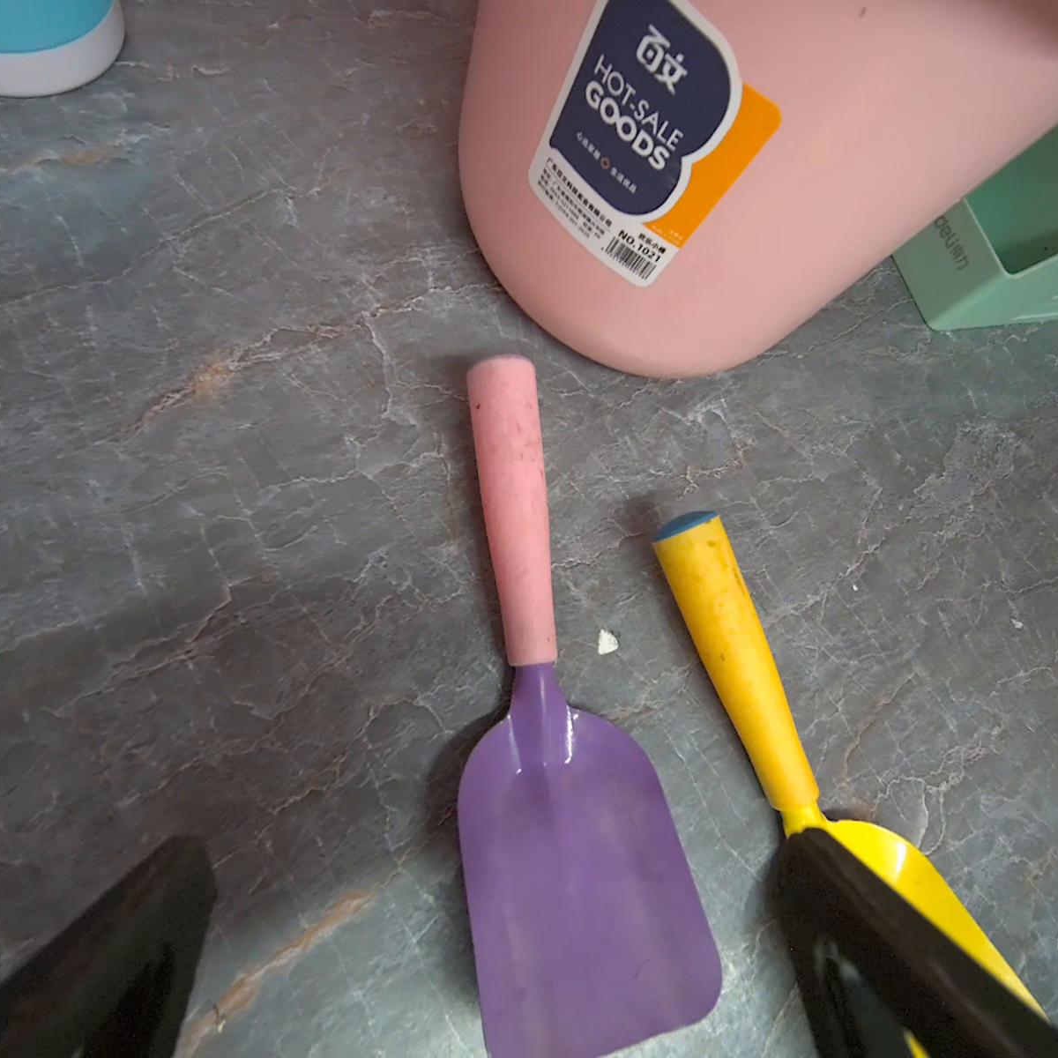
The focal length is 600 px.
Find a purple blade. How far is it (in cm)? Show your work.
Location: (592, 938)
Endpoints: (464, 874), (681, 846)
Size in the image = sqrt((681 - 464)^2 + (874 - 846)^2) = 219 px
True size: about 6.9 cm
Depth = focal length * true size / size in the image = 600 * 6.9 / 219 = 18.9 cm
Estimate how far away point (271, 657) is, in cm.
18.9
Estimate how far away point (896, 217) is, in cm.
17.5
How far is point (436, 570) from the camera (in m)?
0.213
